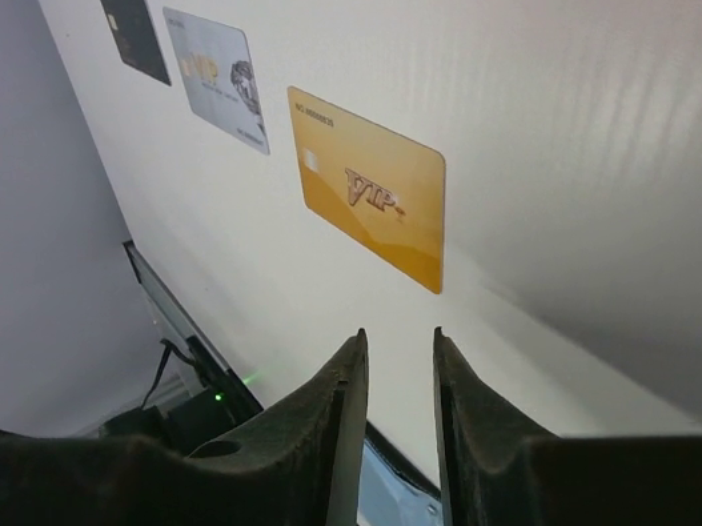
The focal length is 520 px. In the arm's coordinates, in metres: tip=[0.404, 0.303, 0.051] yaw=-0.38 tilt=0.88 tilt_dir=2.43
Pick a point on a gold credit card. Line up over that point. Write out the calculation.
Gold credit card: pixel (369, 204)
Spot straight below the gripper: (481, 296)
Gap right in the picture ≈ -0.056 m
Gap up in the picture ≈ 0.012 m
Picture right, in the arm's axes = (cos(yaw), sin(yaw)) = (cos(-0.38), sin(-0.38)) = (0.929, -0.371)
Picture up, in the arm's axes = (-sin(yaw), cos(yaw)) = (0.371, 0.929)
Move = gap right × picture right + gap up × picture up = -0.056 × (0.929, -0.371) + 0.012 × (0.371, 0.929) = (-0.048, 0.032) m
Target = tip + move = (0.404, 0.303) + (-0.048, 0.032) = (0.356, 0.335) m
Length of the move = √((-0.048)² + 0.032²) = 0.058 m
Already lined up (within 0.02 m)? 0.058 ≥ 0.02, so no
